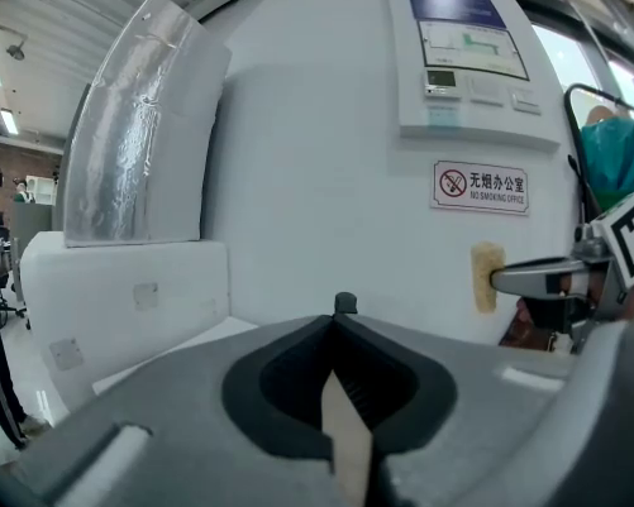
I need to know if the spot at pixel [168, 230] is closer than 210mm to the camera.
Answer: no
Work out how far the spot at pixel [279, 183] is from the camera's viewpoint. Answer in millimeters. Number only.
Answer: 498
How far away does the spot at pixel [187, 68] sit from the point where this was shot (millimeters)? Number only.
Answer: 335
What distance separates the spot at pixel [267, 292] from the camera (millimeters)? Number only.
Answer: 544
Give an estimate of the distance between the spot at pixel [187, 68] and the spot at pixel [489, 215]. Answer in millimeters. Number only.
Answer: 886
